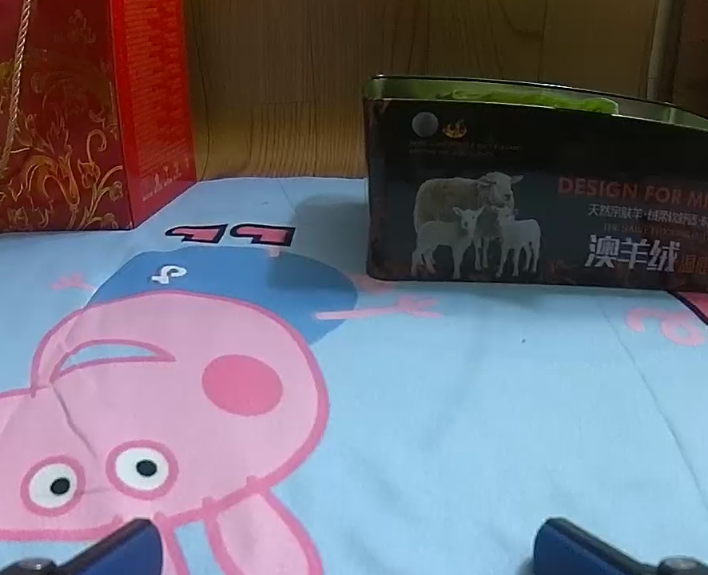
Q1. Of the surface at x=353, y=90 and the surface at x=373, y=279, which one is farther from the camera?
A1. surface at x=353, y=90

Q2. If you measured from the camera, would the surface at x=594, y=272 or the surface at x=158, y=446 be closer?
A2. surface at x=158, y=446

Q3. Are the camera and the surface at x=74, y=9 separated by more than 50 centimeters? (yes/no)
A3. no

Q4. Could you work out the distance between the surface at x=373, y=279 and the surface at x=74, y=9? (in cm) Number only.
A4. 23.6

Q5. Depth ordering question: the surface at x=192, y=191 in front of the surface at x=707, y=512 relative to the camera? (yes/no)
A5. no

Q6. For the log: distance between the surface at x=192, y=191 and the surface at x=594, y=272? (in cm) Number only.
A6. 27.0

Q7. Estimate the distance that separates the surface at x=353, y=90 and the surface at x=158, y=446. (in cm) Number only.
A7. 33.7

